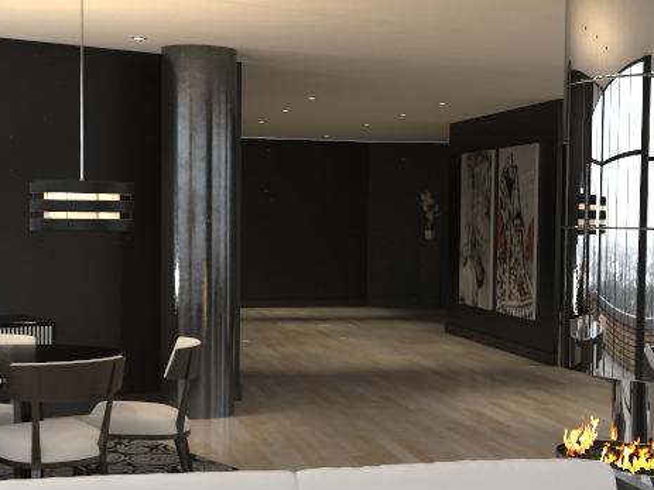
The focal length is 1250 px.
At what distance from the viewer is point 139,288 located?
9670 millimetres

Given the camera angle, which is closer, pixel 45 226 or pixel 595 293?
pixel 595 293

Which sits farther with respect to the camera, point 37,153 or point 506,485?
point 37,153

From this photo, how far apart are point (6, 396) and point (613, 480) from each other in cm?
331

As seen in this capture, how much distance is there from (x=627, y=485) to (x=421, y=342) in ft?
37.4

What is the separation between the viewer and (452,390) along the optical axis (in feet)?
35.6

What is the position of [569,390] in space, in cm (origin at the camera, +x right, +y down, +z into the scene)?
(215, 129, 1088)

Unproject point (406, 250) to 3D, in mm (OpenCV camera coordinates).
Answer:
(1315, 97, 20599)

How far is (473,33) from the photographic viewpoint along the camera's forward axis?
8.26 metres

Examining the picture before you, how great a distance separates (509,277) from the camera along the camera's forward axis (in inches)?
545

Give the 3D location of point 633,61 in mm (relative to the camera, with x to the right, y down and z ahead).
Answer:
(1181, -707, 4758)

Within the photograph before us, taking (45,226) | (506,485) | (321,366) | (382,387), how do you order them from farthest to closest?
(321,366) → (382,387) → (45,226) → (506,485)

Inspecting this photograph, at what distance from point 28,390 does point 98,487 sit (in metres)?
2.70

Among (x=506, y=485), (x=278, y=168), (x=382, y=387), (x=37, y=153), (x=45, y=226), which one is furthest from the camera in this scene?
(x=278, y=168)

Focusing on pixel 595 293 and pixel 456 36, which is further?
pixel 456 36

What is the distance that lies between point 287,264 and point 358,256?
119 centimetres

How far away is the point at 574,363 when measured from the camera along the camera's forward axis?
5.04 metres

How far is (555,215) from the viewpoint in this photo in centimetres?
1260

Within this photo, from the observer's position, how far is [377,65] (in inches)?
401

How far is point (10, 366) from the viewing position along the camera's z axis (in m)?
5.93

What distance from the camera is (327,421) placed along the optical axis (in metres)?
9.17

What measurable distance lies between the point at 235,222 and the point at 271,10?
2.29 m

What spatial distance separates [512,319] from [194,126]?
19.0 feet
